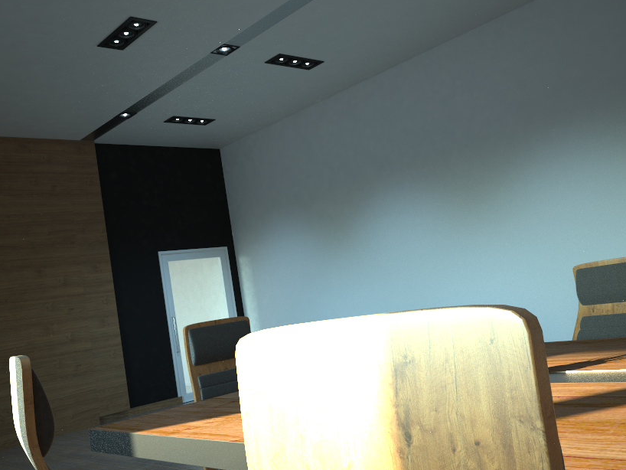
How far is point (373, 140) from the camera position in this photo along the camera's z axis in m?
8.35

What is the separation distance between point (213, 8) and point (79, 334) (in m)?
4.70

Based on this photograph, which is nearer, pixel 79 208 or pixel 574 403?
pixel 574 403

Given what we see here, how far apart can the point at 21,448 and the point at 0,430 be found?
1.24 ft

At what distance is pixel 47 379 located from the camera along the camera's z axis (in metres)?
8.16

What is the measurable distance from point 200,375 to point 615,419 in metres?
2.27

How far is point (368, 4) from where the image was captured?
20.4ft

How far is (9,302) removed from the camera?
8020 millimetres

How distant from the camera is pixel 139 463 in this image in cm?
570

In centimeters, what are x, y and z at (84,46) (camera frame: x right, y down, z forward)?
(-206, -170, 613)

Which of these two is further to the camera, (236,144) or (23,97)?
(236,144)

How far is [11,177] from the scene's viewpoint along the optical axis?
27.3 feet

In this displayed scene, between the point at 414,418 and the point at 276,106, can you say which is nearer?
the point at 414,418

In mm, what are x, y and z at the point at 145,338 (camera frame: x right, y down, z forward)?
(-2295, 1424, 9238)

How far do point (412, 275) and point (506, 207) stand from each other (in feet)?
4.78

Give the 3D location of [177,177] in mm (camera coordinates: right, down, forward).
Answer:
(-2013, -855, 10046)

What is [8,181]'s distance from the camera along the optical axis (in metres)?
8.27

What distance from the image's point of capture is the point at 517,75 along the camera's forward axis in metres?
6.91

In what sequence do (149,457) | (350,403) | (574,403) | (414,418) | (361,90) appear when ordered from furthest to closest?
(361,90)
(149,457)
(574,403)
(350,403)
(414,418)

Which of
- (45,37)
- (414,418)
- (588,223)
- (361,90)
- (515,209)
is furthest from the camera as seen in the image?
(361,90)

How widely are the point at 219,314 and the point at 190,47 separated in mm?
4684

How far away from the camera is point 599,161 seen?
634 cm

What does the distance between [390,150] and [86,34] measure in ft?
12.3
